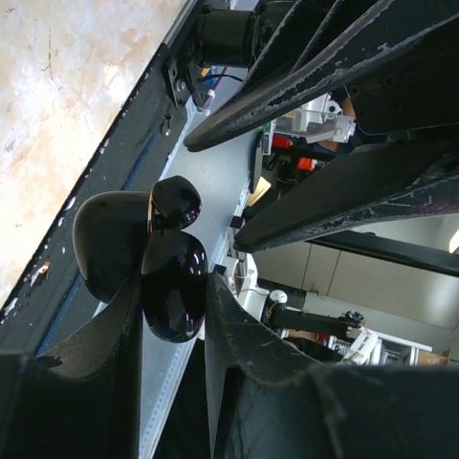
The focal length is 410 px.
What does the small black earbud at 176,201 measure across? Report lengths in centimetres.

1.7

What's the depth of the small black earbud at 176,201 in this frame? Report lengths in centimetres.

13.5

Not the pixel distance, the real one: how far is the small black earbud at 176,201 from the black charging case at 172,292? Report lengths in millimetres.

29

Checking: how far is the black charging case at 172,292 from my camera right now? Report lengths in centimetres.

12.8

